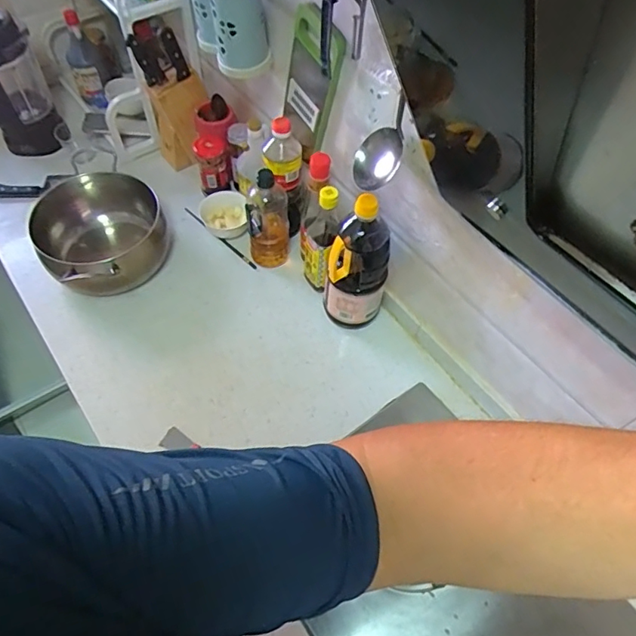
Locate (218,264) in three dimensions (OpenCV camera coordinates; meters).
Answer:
(-0.212, -0.114, 1.081)

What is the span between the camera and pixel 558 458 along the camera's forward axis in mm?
242

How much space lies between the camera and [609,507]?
0.730ft

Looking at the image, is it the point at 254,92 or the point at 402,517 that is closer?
the point at 402,517

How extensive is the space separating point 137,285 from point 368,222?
502 millimetres

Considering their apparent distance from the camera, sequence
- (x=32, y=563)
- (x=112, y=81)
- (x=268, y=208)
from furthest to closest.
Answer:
(x=112, y=81) → (x=268, y=208) → (x=32, y=563)

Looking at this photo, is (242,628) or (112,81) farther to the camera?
(112,81)

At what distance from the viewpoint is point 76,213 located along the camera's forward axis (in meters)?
1.02

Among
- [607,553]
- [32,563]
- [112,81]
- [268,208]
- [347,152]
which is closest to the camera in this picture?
[32,563]

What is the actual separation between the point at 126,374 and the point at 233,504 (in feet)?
2.47

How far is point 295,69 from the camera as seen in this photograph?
2.979ft

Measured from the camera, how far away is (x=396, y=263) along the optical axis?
39.77 inches

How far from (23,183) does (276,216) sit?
2.009 feet

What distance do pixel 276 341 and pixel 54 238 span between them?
46.7cm

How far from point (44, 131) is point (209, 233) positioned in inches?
18.90

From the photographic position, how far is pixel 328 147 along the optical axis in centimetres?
92.4

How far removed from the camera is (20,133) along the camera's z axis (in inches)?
46.98

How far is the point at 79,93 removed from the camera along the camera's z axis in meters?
1.32

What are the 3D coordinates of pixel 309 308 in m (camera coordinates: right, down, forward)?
(-0.017, -0.019, 1.021)

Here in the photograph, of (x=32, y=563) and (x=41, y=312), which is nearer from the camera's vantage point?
(x=32, y=563)

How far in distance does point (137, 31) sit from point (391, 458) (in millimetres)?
1107

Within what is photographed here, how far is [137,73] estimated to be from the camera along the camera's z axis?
1.12 meters

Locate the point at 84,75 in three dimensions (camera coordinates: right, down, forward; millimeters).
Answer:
(-587, -610, 1272)
